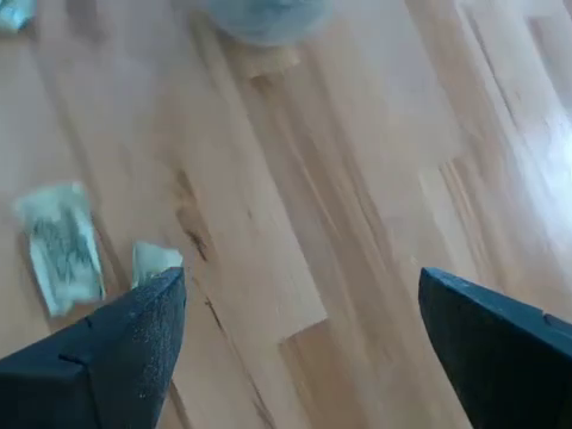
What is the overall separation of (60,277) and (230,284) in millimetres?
83

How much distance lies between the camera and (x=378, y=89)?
0.246m

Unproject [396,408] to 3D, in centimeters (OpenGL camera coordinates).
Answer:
(6.2, -11.0, -22.0)

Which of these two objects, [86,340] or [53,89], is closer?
[86,340]

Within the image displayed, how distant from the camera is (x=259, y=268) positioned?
21.1cm

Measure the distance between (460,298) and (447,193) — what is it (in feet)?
0.576

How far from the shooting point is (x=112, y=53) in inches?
8.13

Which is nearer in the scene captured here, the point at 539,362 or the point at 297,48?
the point at 539,362

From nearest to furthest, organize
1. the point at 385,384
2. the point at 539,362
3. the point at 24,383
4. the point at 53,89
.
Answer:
the point at 24,383, the point at 539,362, the point at 53,89, the point at 385,384

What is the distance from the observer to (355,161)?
23.5 centimetres

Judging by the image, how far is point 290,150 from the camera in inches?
8.87

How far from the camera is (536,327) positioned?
0.236ft

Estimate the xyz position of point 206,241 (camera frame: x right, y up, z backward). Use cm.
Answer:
(-4.2, -1.4, -20.5)

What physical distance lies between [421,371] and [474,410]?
15.5cm

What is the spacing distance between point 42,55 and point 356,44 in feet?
0.594

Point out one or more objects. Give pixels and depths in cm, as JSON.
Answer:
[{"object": "lone sachet", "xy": [60, 248], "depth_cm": 18.3}]

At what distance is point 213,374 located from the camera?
197mm

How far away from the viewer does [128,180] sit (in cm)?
19.9
